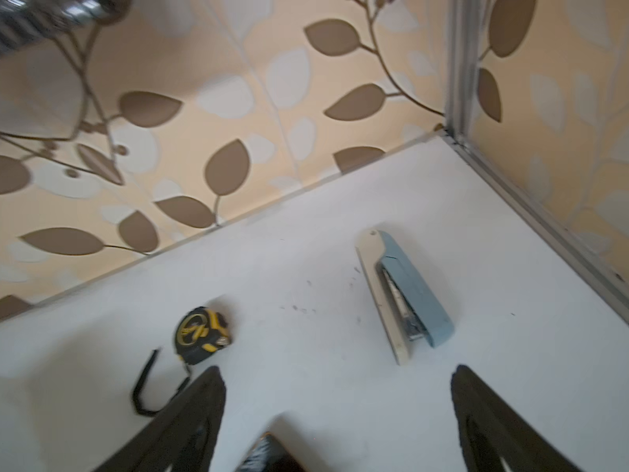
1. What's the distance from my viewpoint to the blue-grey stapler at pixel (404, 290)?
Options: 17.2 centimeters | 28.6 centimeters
28.6 centimeters
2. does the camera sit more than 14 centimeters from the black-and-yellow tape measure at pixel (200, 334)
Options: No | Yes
Yes
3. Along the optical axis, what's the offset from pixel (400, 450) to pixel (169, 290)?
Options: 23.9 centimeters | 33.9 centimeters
23.9 centimeters
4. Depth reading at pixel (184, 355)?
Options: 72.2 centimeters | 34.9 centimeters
34.9 centimeters
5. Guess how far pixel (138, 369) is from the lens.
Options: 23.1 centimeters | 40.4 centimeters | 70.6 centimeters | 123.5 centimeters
40.4 centimeters
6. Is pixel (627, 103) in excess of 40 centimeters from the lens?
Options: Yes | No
No
